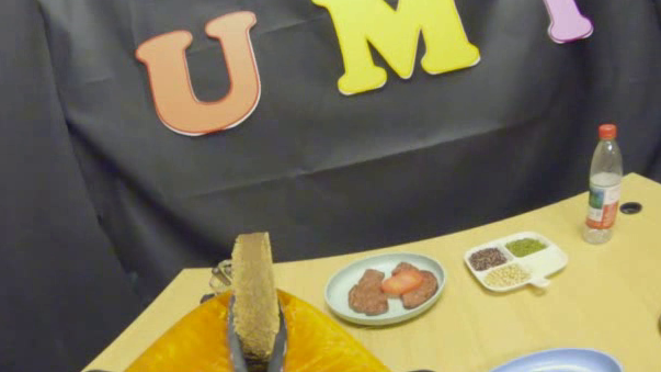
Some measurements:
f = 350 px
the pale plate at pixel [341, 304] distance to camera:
22.5 inches
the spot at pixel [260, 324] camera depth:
4.3 inches
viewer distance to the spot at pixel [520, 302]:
18.2 inches
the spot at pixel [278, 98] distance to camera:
31.2 inches
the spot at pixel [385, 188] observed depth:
33.1 inches
